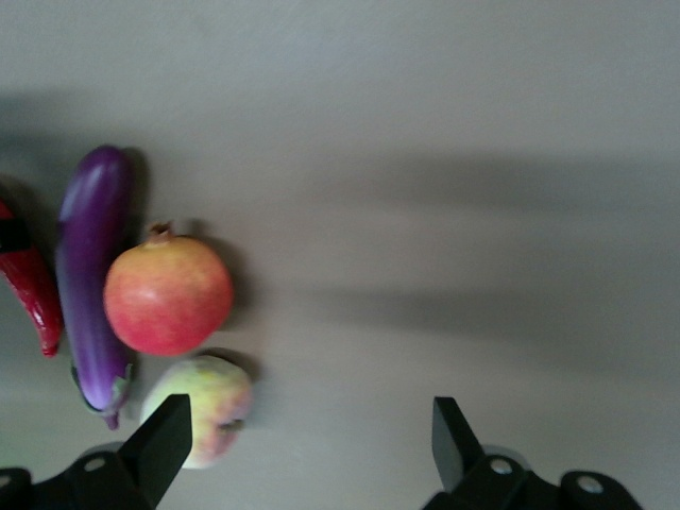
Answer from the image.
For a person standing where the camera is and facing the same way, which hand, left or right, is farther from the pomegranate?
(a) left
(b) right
(b) right
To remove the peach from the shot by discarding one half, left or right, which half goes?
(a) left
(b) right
(a) left
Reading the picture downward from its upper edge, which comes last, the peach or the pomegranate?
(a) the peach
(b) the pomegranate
(a) the peach
